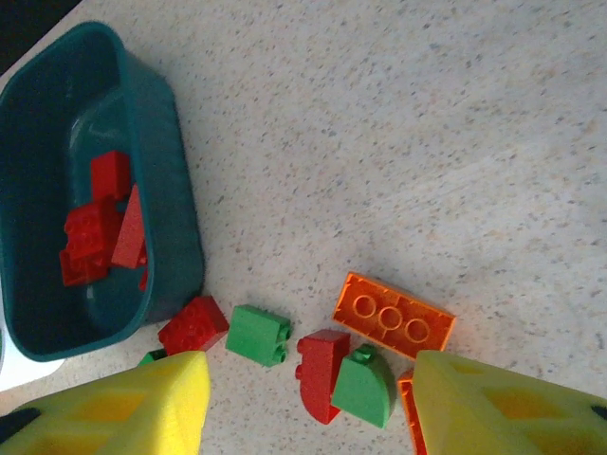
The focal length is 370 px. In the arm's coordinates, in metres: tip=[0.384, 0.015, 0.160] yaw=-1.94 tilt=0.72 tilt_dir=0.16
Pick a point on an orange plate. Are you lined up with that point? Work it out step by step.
Orange plate: at (393, 315)
Spot straight below the gripper: (402, 322)
Offset right in the image ~ -0.006 m
Offset up in the image ~ 0.003 m
Image right, in the arm's axes = (cos(yaw), sin(yaw)) = (cos(-1.94), sin(-1.94)) = (-0.361, -0.933)
Image up, in the arm's axes = (-sin(yaw), cos(yaw)) = (0.933, -0.361)
Move = offset right * image right + offset up * image up = -0.006 * (-0.361, -0.933) + 0.003 * (0.933, -0.361) = (0.005, 0.005) m
Target = tip + move = (0.384, 0.015) + (0.005, 0.005) = (0.389, 0.020) m
Length of the move = sqrt(0.005**2 + 0.005**2) = 0.007 m
Lined up (within 0.02 m)? 0.007 < 0.02, so yes
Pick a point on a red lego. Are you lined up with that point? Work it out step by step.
Red lego: at (193, 324)
Spot straight below the gripper: (402, 322)
Offset right in the image ~ -0.150 m
Offset up in the image ~ -0.006 m
Image right, in the arm's axes = (cos(yaw), sin(yaw)) = (cos(-1.94), sin(-1.94)) = (-0.361, -0.933)
Image up, in the arm's axes = (-sin(yaw), cos(yaw)) = (0.933, -0.361)
Move = offset right * image right + offset up * image up = -0.150 * (-0.361, -0.933) + (-0.006) * (0.933, -0.361) = (0.049, 0.142) m
Target = tip + move = (0.384, 0.015) + (0.049, 0.142) = (0.433, 0.157) m
Length of the move = sqrt(0.049**2 + 0.142**2) = 0.150 m
Lined up (within 0.02 m)? 0.150 >= 0.02, so no
